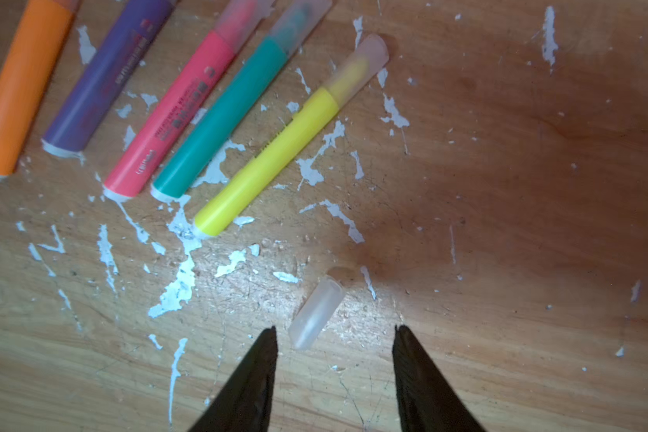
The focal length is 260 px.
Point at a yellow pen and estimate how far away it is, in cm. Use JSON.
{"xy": [363, 63], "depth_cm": 13.2}
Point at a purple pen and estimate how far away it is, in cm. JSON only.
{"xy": [148, 8], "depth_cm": 13.4}
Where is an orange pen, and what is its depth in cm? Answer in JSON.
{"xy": [40, 36], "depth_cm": 13.8}
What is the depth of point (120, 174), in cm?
13.6
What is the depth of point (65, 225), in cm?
15.2
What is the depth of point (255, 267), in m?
0.150
